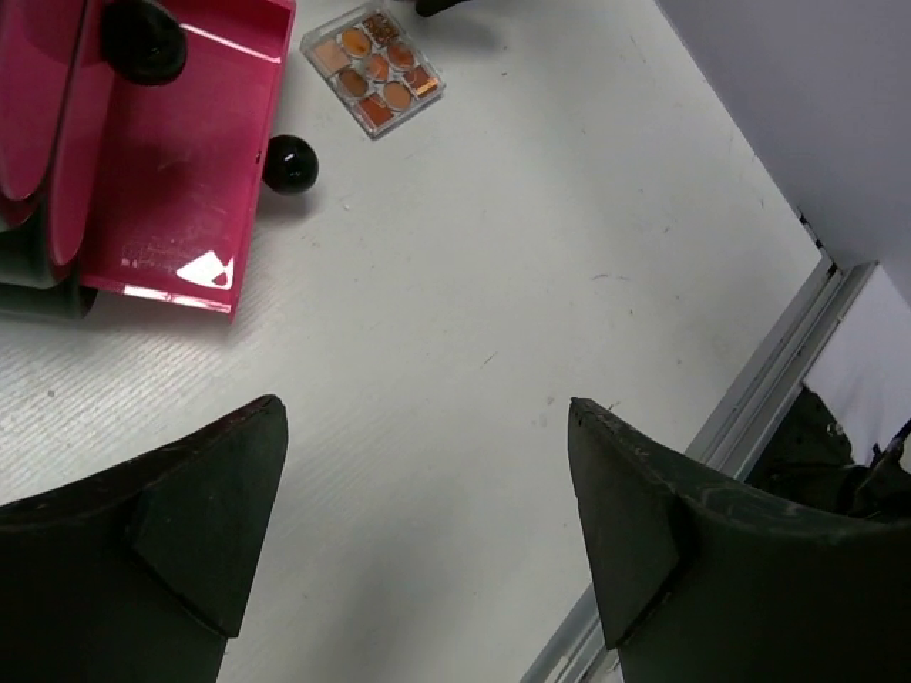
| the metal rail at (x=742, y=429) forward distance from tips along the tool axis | 151 mm. |
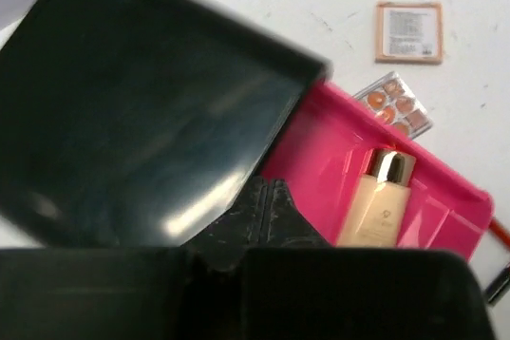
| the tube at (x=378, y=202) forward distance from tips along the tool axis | 38 mm. |
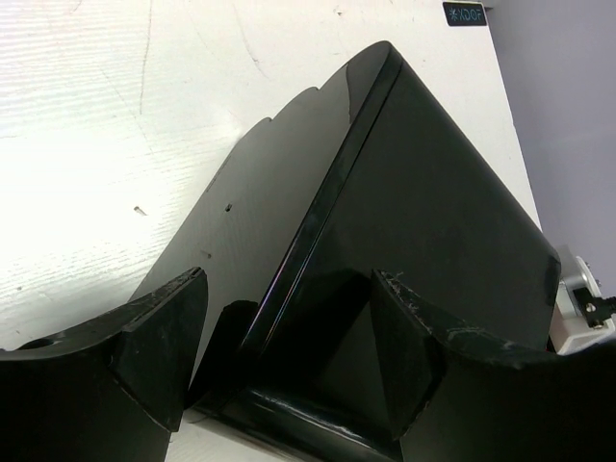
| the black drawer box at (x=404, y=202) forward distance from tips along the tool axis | 31 mm. |
